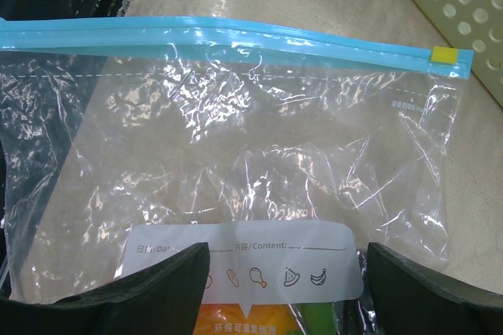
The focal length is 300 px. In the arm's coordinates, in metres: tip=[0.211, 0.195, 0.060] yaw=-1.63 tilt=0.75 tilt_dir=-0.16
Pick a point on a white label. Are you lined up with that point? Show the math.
White label: pixel (283, 262)
Going straight down, the gripper lands at: (287, 246)
Offset right in the image: about -0.003 m
Offset up in the image: about -0.006 m
Image right, in the arm's axes = (cos(yaw), sin(yaw)) = (cos(-1.63), sin(-1.63)) = (-0.059, -0.998)
Image up, in the arm's axes = (-sin(yaw), cos(yaw)) = (0.998, -0.059)
Move = offset right * image right + offset up * image up = -0.003 * (-0.059, -0.998) + (-0.006) * (0.998, -0.059) = (-0.006, 0.003) m
New position = tip + move = (0.211, 0.195) + (-0.006, 0.003) = (0.205, 0.198) m
Length of the move = sqrt((-0.006)^2 + 0.003^2) = 0.007 m
Lined up (within 0.02 m)? 0.007 < 0.02, so yes
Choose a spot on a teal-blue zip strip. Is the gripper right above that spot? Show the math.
Teal-blue zip strip: pixel (84, 34)
Going straight down, the gripper lands at: (287, 246)
Offset right in the image: about -0.101 m
Offset up in the image: about 0.105 m
Image right, in the arm's axes = (cos(yaw), sin(yaw)) = (cos(-1.63), sin(-1.63)) = (-0.059, -0.998)
Image up, in the arm's axes = (-sin(yaw), cos(yaw)) = (0.998, -0.059)
Move = offset right * image right + offset up * image up = -0.101 * (-0.059, -0.998) + 0.105 * (0.998, -0.059) = (0.111, 0.095) m
New position = tip + move = (0.211, 0.195) + (0.111, 0.095) = (0.322, 0.290) m
Length of the move = sqrt(0.111^2 + 0.095^2) = 0.146 m
Lined up (within 0.02 m)? 0.146 >= 0.02, so no
